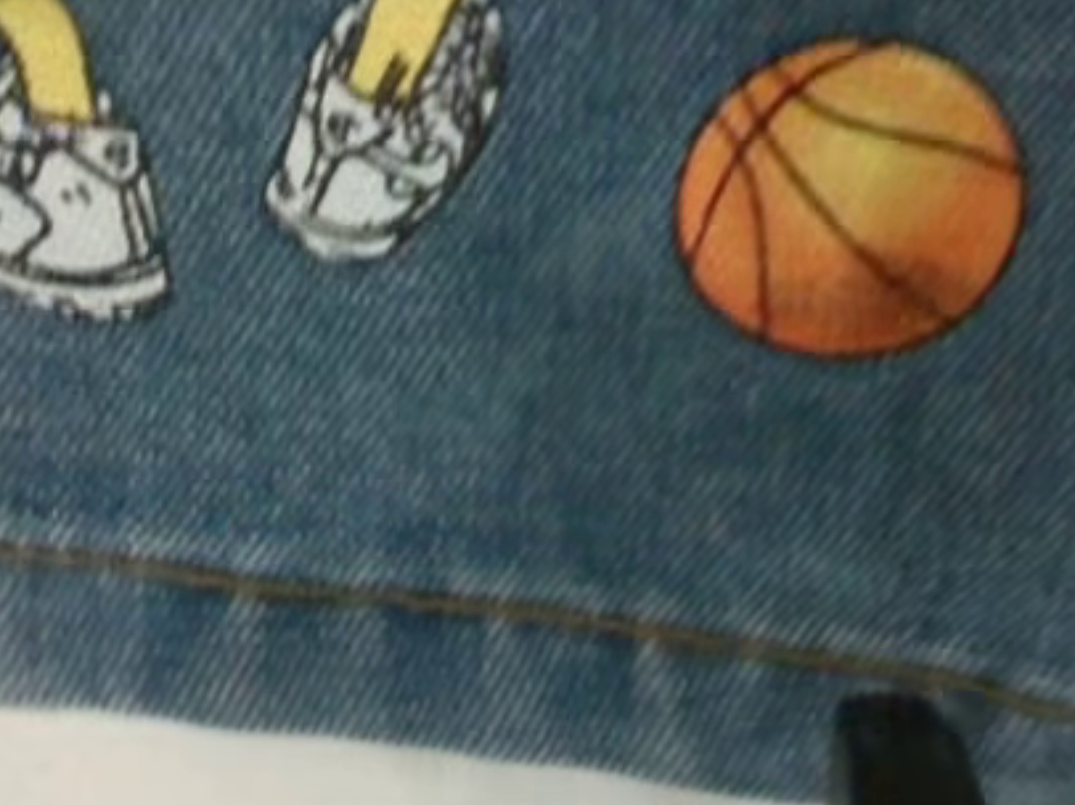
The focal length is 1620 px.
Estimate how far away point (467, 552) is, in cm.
15.0
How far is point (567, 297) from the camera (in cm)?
14.0
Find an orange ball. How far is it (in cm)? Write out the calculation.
Location: (853, 199)
Opposite edges: (679, 198), (1023, 198)
Span in the image = 1023 - 679 = 344 px
Real span ~ 2.9 cm
Distance = focal length * real span / span in the image = 1620 * 2.9 / 344 = 13.7 cm
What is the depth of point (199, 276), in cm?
13.9
